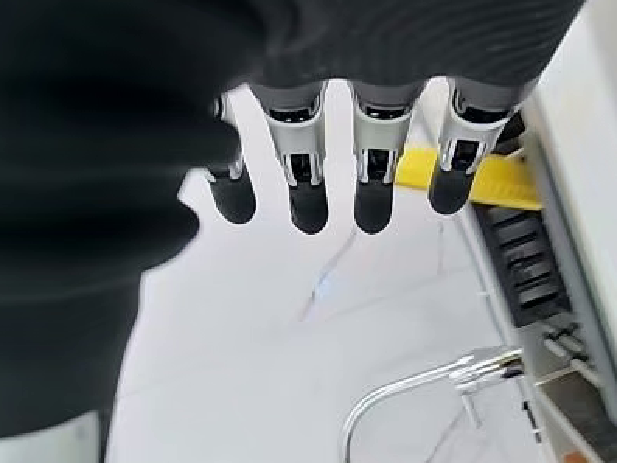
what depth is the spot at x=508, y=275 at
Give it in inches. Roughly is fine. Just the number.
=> 25
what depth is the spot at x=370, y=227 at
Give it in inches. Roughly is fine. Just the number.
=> 8
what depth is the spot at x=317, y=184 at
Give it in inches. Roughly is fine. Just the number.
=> 7
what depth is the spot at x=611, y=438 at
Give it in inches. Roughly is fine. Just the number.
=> 19
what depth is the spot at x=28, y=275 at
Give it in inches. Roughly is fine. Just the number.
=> 2
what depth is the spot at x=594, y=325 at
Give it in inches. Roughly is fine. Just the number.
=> 14
